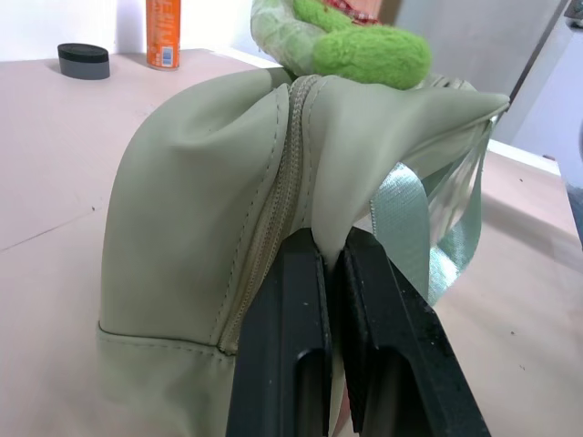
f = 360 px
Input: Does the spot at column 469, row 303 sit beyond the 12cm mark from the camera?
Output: Yes.
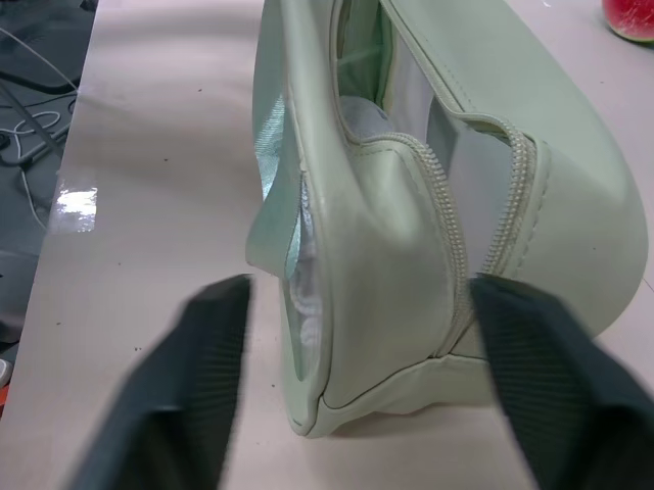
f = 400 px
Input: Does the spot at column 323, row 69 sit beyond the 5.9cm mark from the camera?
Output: Yes.
